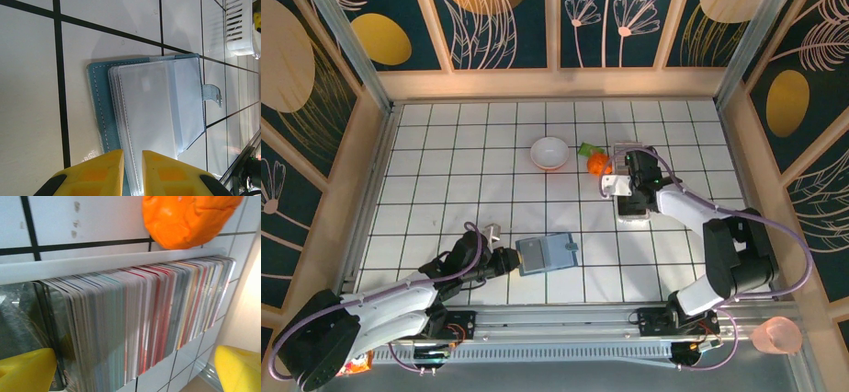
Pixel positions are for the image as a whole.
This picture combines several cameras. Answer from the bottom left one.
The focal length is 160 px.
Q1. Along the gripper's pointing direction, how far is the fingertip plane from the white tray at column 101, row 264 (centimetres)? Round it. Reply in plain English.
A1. The forward offset of the white tray at column 101, row 264 from the gripper's fingertips along the gripper's axis is 2 cm.

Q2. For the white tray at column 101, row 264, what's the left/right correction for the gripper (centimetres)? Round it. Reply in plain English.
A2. The lateral shift required before the jaws line up with the white tray at column 101, row 264 is 2 cm to the left.

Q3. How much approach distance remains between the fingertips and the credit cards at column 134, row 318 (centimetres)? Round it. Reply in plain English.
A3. The remaining forward travel before the fingers are even with the credit cards at column 134, row 318 is 1 cm.

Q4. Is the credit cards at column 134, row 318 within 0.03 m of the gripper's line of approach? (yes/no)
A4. Yes.

